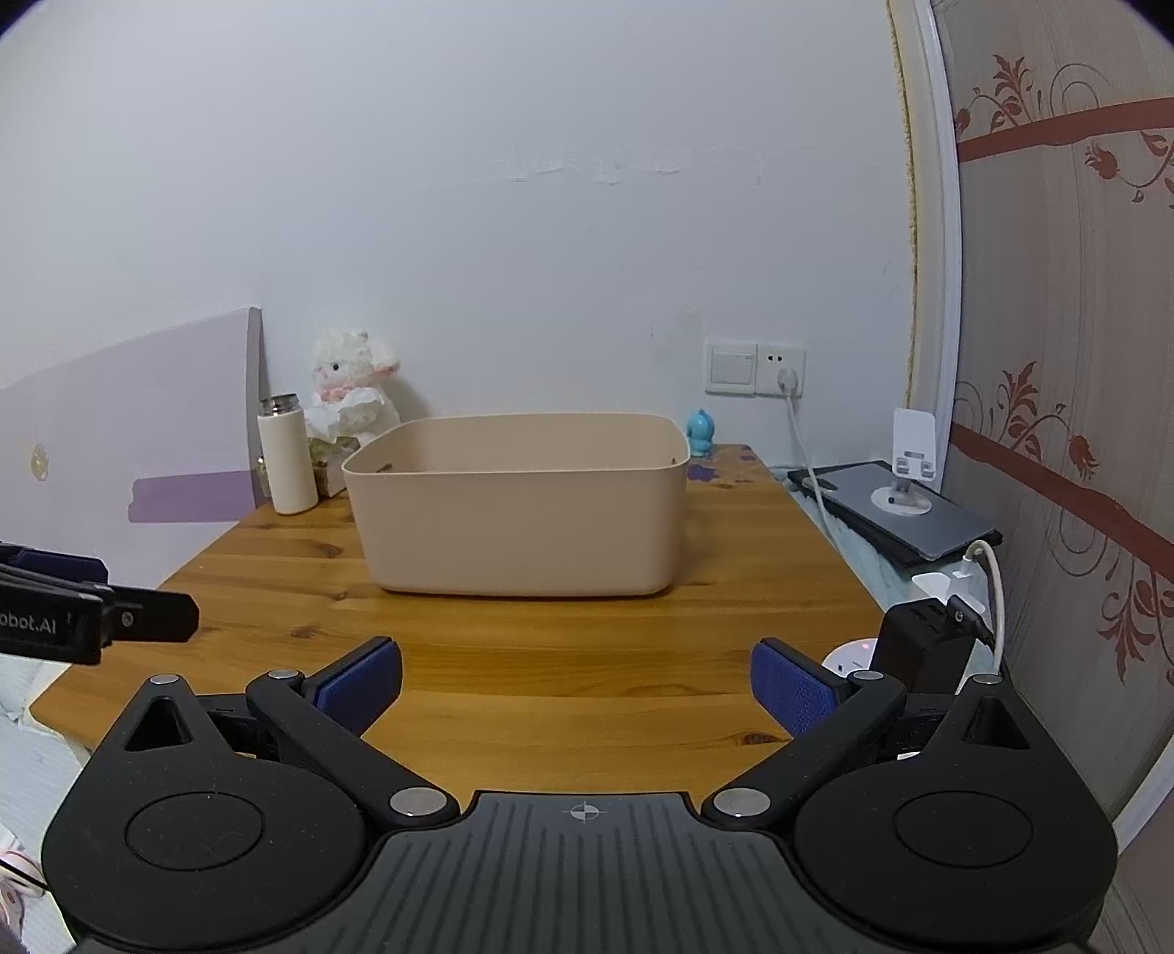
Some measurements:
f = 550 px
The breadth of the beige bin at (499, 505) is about 26.3 cm.
